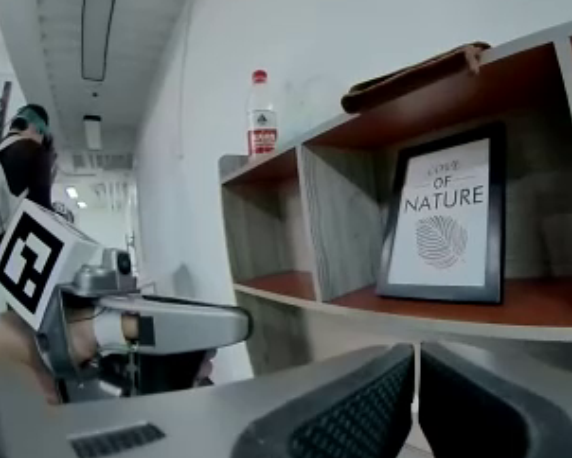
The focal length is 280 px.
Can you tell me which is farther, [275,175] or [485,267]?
[275,175]

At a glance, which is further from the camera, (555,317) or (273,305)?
(273,305)

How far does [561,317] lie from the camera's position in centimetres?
13.9

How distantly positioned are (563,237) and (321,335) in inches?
21.25

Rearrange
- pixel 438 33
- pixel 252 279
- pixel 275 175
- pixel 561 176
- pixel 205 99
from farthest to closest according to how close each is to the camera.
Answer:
pixel 205 99
pixel 252 279
pixel 275 175
pixel 438 33
pixel 561 176

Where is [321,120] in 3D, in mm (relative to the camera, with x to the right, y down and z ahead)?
(42, -152, 390)

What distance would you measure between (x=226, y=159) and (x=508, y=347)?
2.066 feet

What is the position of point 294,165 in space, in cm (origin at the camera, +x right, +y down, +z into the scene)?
(1.1, -10.6, 49.1)

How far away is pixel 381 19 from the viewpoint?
0.378m

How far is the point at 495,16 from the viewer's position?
224 mm

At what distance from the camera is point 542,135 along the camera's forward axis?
20.7cm

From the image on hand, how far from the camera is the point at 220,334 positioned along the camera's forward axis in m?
0.207

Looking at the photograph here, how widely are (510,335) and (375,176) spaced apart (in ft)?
1.038

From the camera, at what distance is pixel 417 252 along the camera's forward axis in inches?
11.53

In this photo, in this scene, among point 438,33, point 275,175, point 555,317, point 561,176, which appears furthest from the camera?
point 275,175

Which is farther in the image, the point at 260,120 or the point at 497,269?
the point at 260,120

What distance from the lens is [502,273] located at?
20.2 centimetres

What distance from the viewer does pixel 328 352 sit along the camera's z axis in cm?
62.9

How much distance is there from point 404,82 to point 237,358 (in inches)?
43.05

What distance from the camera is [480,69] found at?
6.42 inches

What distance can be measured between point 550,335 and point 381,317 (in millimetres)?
164

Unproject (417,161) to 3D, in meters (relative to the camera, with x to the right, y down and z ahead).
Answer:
(0.163, -0.087, 0.332)
